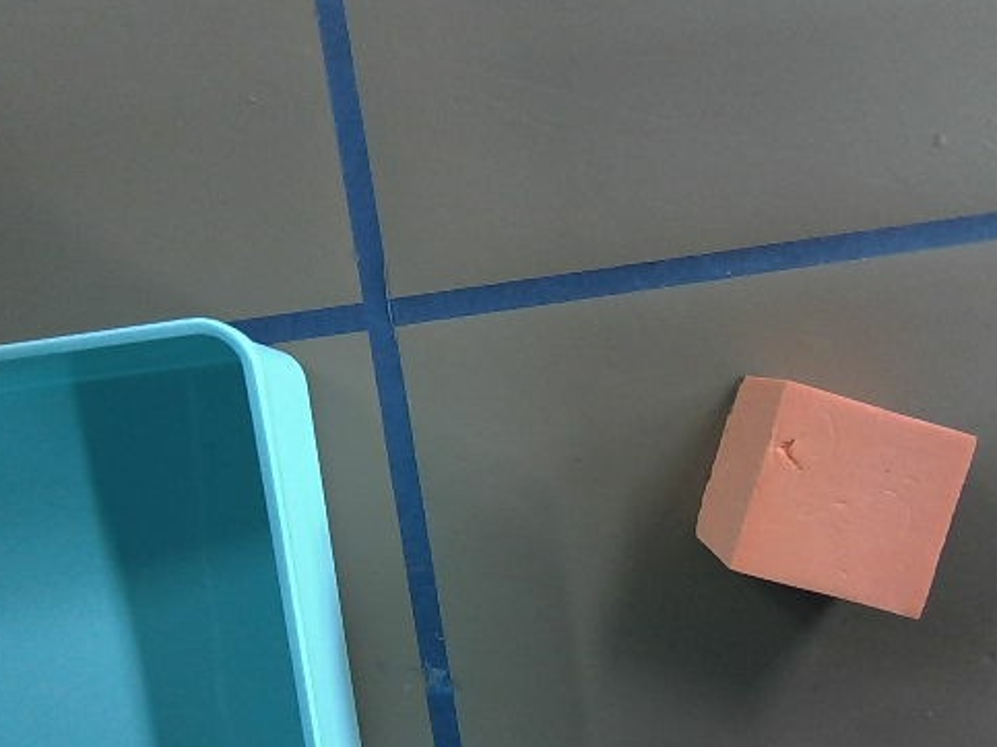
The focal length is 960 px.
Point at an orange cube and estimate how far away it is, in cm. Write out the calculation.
Pixel: (832, 490)
Edges: (718, 462), (945, 530)
Apparent span = √((945 - 718)² + (530 - 462)²) = 237 px
Physical span ≈ 7.6 cm
Distance from the camera = focal length · physical span / apparent span = 960 · 7.6 / 237 = 30.8 cm
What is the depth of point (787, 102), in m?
0.34
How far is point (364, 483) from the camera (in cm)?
34.6
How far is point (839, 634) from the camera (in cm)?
36.0
